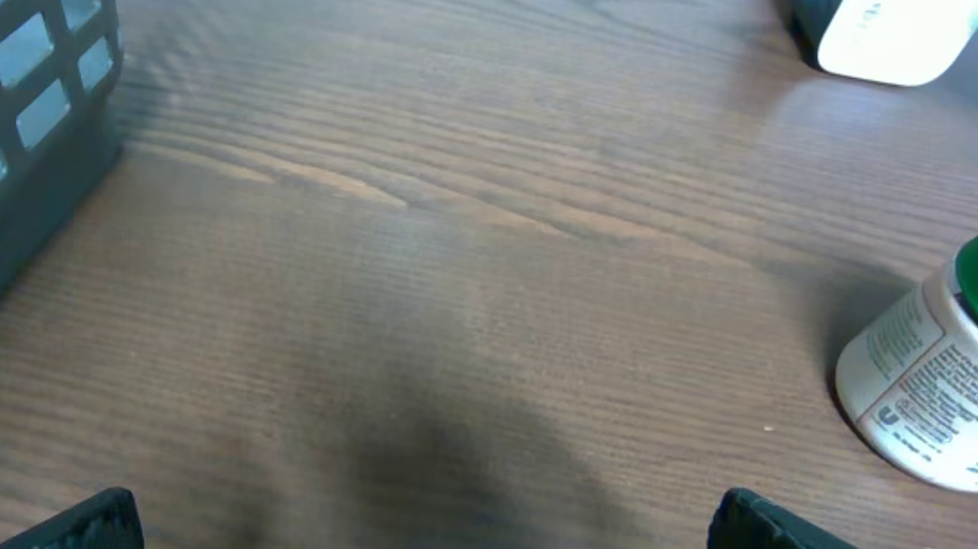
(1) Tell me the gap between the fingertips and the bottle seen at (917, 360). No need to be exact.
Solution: approx. 8 in
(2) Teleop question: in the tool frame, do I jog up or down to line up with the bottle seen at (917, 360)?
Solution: down
